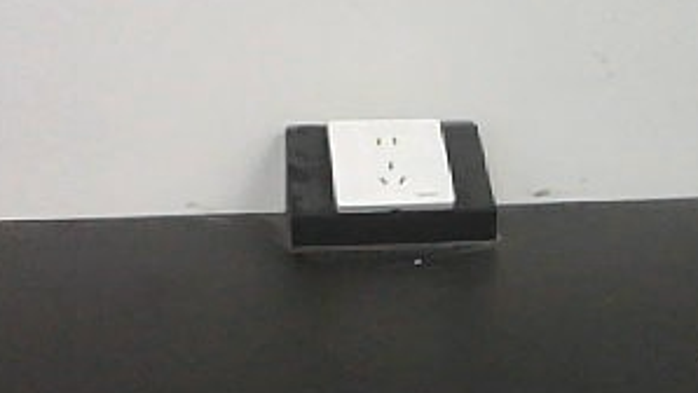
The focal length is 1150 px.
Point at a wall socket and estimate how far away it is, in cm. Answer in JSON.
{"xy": [392, 167], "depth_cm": 83.0}
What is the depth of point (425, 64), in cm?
87.0
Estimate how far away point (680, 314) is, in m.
0.693
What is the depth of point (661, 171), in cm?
91.8
